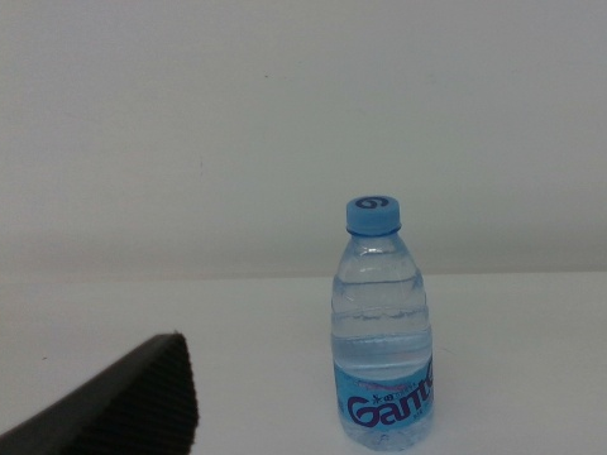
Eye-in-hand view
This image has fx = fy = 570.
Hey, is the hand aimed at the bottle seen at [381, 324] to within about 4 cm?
no
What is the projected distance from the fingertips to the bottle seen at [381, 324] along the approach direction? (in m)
~0.194 m
